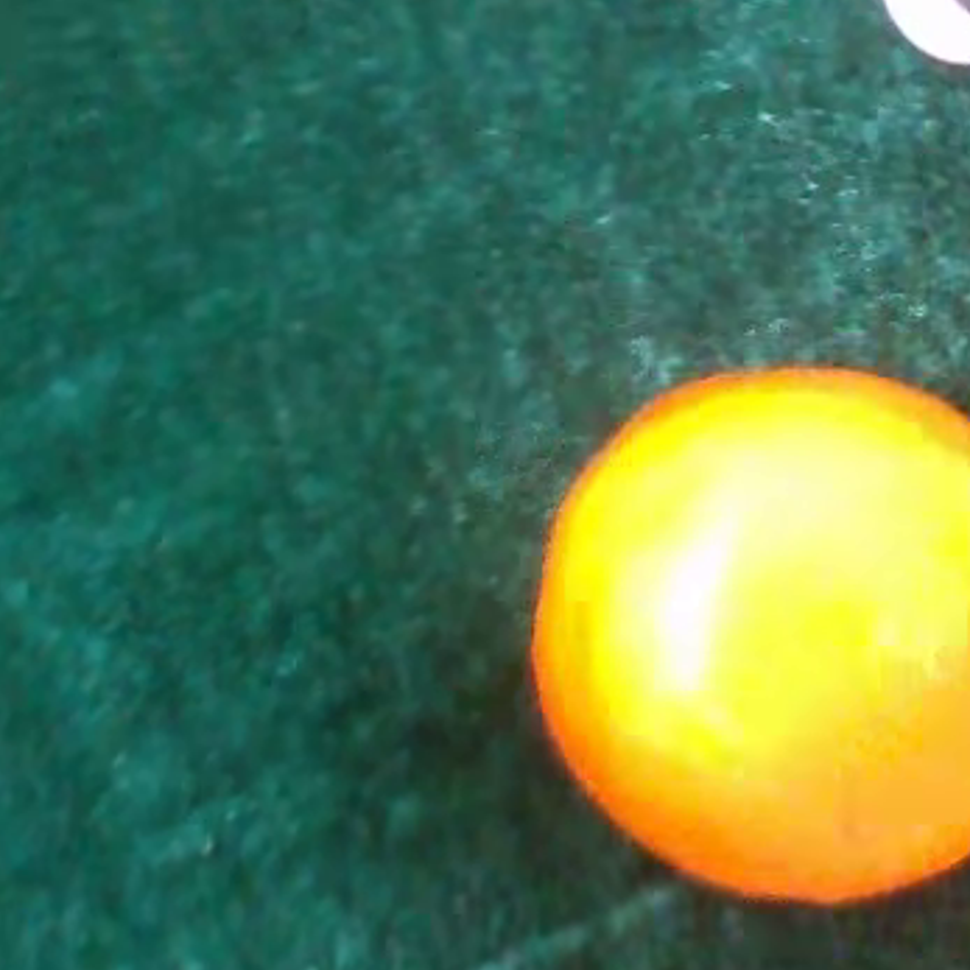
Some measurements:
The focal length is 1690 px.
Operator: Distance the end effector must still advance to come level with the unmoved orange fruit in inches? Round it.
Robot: 4
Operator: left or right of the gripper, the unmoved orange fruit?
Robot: right
